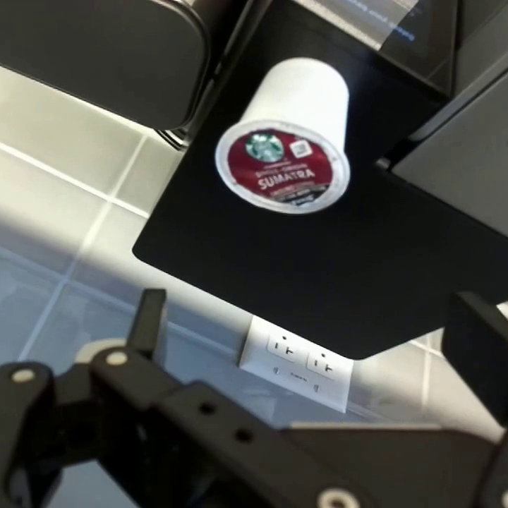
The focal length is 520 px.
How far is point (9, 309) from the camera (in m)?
0.453
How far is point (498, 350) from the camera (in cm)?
13.1
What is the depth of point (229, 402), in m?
0.093
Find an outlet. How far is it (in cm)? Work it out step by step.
Location: (298, 364)
Opposite edges: (244, 341), (349, 388)
Size in the image = √((349 - 244)² + (388 - 341)²) = 115 px
True size ≈ 12.4 cm
Depth = focal length × true size / size in the image = 520 × 12.4 / 115 = 56.1 cm
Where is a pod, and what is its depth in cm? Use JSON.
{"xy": [291, 134], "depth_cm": 18.3}
